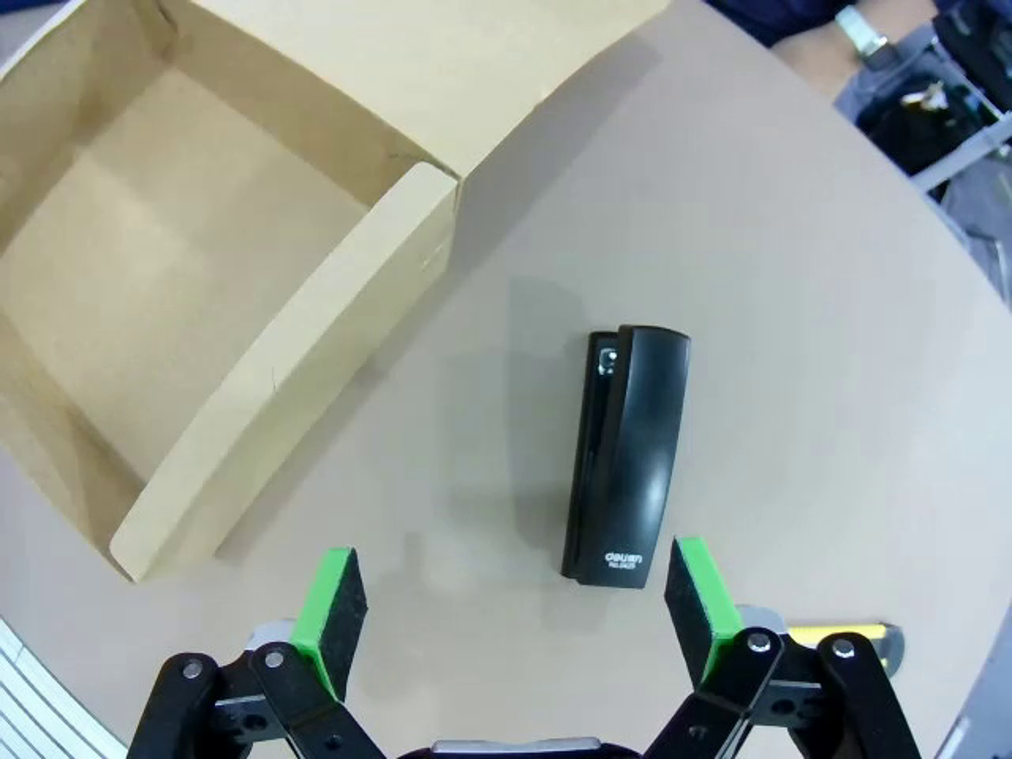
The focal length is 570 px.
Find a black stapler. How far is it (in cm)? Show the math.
Location: (630, 459)
Opposite edges: (610, 586), (641, 326)
Span in the image = sqrt((641 - 610)^2 + (586 - 326)^2) = 262 px
Actual span ≈ 10.9 cm
Distance from the camera = focal length * actual span / span in the image = 570 * 10.9 / 262 = 23.7 cm
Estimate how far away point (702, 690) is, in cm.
8.8
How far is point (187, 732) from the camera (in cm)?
7.4
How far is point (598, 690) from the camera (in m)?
0.253
